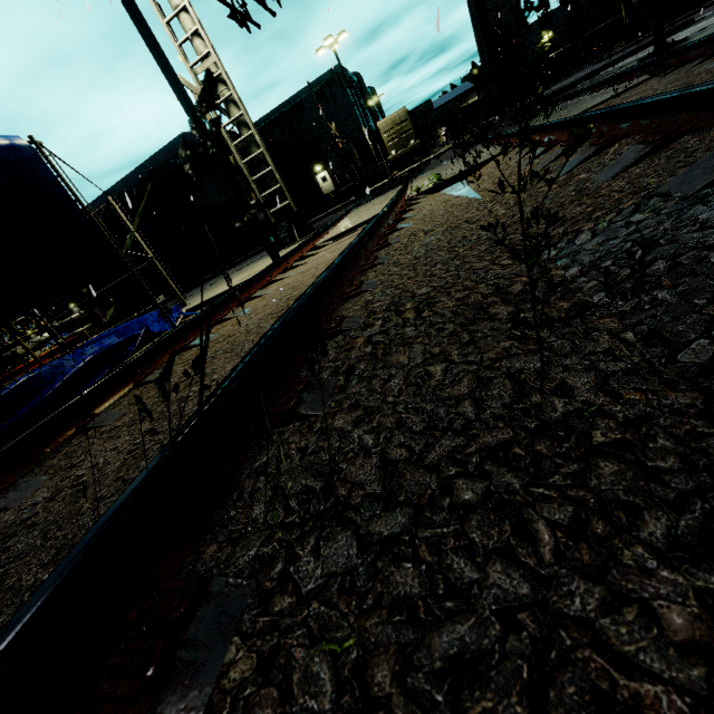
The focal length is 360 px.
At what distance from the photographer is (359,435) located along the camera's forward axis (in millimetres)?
1005

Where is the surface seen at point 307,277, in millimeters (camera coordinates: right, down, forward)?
(-596, -958, 4289)

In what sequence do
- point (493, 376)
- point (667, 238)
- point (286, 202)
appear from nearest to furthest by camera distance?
1. point (493, 376)
2. point (667, 238)
3. point (286, 202)

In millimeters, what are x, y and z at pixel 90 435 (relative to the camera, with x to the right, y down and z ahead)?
(-1799, 532, 2414)

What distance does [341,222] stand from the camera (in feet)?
31.5

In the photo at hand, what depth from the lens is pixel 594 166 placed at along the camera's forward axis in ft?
7.96

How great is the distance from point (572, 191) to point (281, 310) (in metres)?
2.31

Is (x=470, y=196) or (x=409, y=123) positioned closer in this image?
(x=470, y=196)

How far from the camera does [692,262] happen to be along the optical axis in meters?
1.13

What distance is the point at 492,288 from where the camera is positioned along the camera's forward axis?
5.32ft

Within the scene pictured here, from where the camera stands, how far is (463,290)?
1.71m

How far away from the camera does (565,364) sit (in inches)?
39.3

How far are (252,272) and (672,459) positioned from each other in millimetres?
9312

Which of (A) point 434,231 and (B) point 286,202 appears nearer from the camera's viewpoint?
(A) point 434,231

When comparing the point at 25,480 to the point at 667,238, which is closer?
the point at 667,238

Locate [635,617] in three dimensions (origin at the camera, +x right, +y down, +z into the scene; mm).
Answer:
(380, 356, 487)

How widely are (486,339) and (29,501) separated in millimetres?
2383

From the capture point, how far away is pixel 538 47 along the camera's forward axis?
79.2 m

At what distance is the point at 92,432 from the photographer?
2473 millimetres

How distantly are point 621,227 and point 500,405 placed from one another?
1221mm

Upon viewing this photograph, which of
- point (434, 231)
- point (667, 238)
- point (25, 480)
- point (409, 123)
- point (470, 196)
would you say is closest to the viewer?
point (667, 238)

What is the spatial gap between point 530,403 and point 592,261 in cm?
92

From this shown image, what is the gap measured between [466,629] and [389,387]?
0.71 metres
